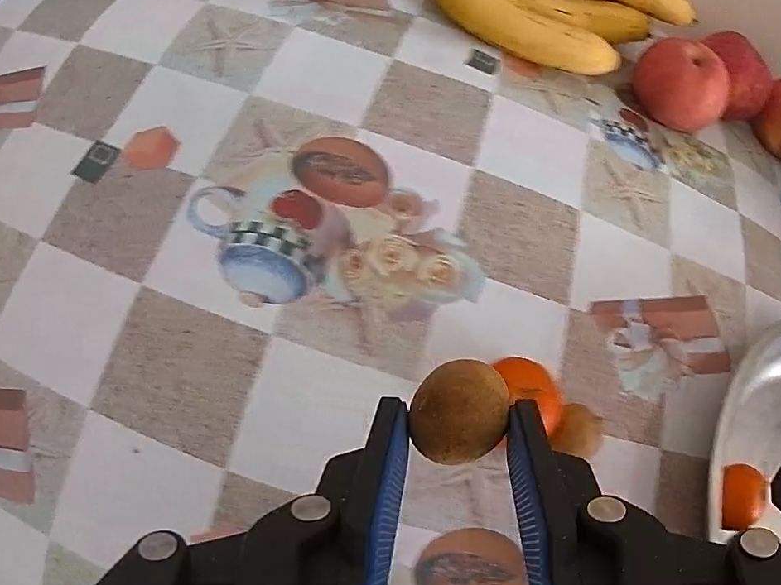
Suppose one were moved onto the camera's line of sight to the other, both keeping their distances. Which of the orange @ <743, 481> or the small round brown fruit @ <458, 410> would be blocked?
the orange
With only the camera's flash lighting them and equally reflective surfaces, which should I tell someone will look brighter, the small round brown fruit @ <458, 410> or the orange @ <743, 481>?
the small round brown fruit
The orange @ <743, 481> would vanish from the frame earliest under a pan in which direction, right or left?
left
Would the small round brown fruit @ <458, 410> have to shift left in the image to move horizontally toward the orange @ <743, 481>?
no
